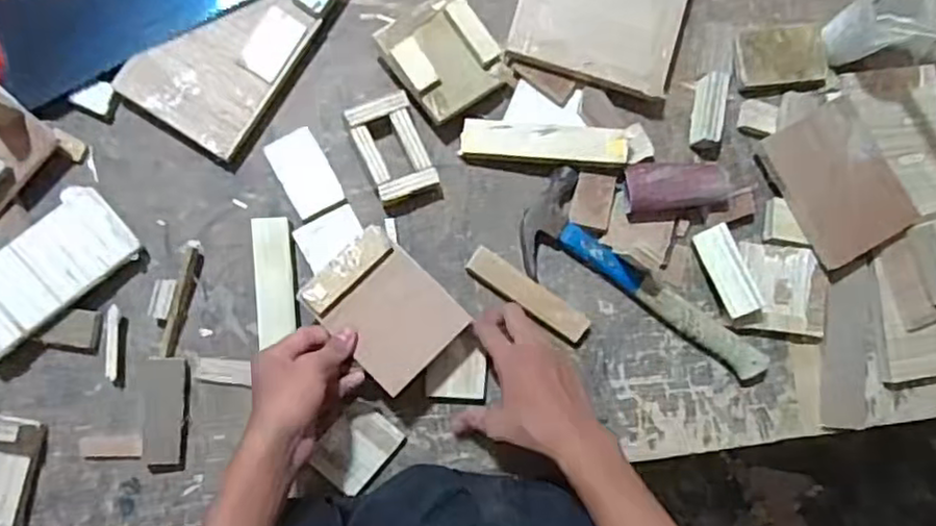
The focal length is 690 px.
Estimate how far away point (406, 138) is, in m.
0.63
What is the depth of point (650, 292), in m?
0.67
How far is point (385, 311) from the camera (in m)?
0.61
